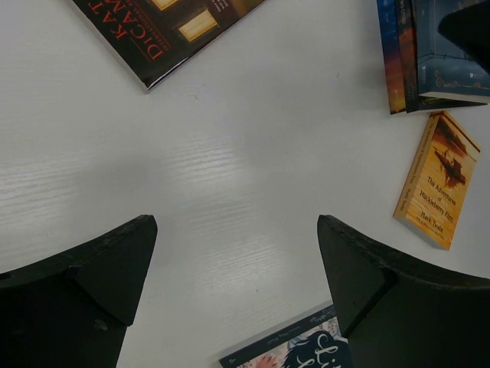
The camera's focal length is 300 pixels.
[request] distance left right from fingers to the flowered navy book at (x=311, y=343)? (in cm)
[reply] right: 7.5 cm
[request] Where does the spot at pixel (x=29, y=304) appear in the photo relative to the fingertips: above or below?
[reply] below
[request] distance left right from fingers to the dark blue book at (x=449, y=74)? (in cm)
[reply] right: 23.3 cm
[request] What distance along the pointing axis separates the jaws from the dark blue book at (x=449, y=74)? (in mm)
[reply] 224 mm
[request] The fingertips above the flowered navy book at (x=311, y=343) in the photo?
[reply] yes
